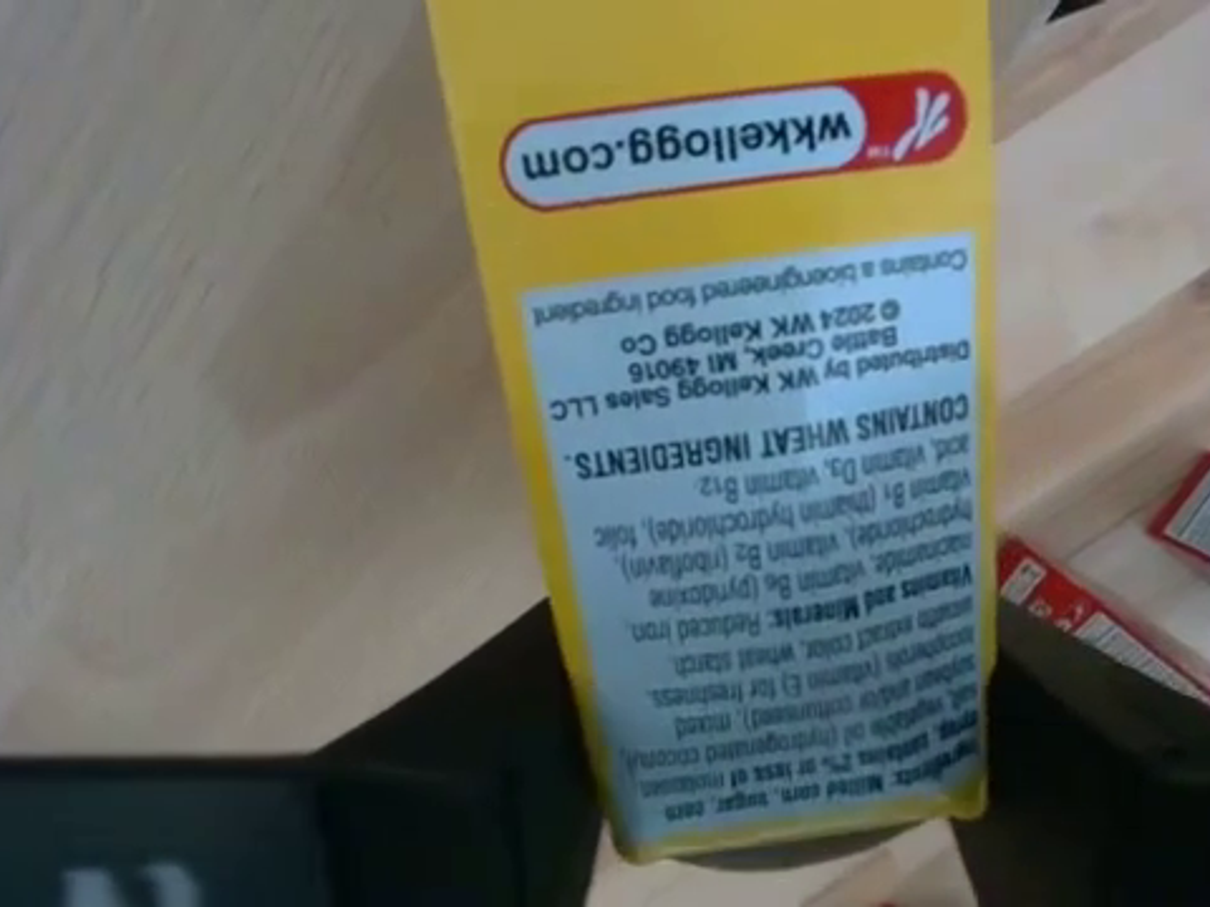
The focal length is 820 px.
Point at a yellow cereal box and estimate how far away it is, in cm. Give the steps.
Pixel: (729, 379)
Edges: (518, 433), (989, 430)
Apparent size = √((989 - 518)² + (433 - 430)²) = 471 px
Physical size ≈ 4.0 cm
Distance = focal length × physical size / apparent size = 820 × 4.0 / 471 = 7.0 cm
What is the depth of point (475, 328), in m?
0.129
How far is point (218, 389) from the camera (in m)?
0.125
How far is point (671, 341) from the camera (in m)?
0.064
